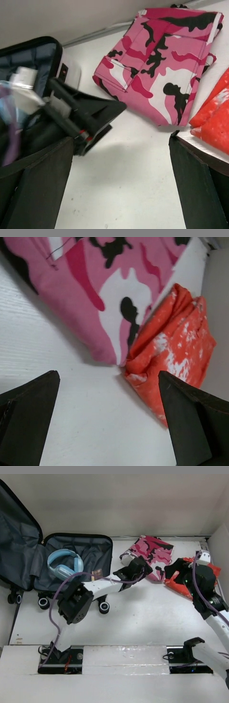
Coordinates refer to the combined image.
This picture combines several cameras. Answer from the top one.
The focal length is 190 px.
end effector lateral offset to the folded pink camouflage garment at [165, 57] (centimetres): right: 9.6
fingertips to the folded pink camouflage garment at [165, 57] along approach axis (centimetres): 31.1
